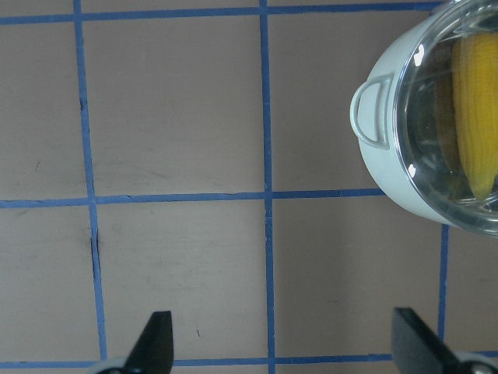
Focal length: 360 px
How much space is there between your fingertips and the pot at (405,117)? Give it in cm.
27 cm
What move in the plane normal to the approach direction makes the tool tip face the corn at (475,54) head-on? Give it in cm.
right 22 cm and up 17 cm
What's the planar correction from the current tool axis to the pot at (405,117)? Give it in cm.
right 14 cm and up 11 cm
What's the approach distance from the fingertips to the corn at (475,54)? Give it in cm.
24 cm
